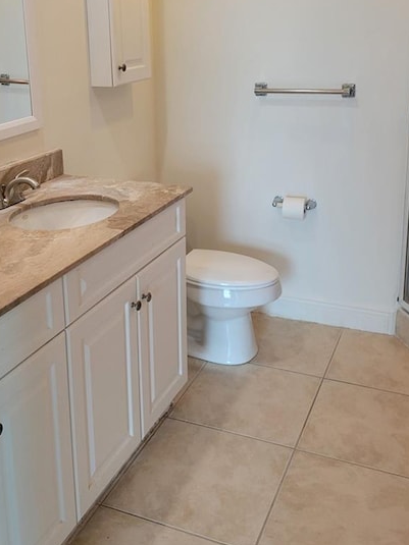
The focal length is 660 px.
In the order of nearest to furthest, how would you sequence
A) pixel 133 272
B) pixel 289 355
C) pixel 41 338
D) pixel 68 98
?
pixel 41 338, pixel 133 272, pixel 68 98, pixel 289 355

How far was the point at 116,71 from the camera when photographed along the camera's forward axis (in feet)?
8.68

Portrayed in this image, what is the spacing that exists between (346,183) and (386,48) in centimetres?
62

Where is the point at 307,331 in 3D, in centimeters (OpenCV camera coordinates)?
(50, 28, 328)

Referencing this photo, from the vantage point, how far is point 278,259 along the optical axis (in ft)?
11.0

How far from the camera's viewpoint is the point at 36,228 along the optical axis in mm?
2178

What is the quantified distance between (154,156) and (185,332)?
3.94 ft

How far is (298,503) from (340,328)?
1.27 meters

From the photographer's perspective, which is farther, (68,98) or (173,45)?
(173,45)

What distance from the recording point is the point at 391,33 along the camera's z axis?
9.15 feet

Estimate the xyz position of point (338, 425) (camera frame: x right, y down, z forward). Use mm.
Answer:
(495, 565, 2564)

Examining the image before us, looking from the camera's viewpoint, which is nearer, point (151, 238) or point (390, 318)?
point (151, 238)

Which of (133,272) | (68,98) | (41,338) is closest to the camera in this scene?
(41,338)

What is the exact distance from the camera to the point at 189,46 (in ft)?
10.3

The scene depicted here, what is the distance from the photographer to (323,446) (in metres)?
2.44

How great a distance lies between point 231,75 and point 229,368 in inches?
53.8

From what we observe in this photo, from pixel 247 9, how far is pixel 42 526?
232 cm

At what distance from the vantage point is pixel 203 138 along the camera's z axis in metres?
3.28

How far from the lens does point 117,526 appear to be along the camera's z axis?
81.7 inches

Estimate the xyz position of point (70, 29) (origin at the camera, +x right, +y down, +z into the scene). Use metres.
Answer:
(-0.52, -0.95, 2.49)

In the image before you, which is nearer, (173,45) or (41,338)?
(41,338)

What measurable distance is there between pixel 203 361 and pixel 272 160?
101cm

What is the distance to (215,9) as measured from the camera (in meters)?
3.03
